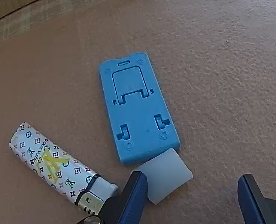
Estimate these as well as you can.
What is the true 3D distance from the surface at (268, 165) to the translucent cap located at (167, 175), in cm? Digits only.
6.5
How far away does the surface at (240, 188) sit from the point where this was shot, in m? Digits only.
0.101
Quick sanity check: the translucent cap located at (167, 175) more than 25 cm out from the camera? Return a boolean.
false
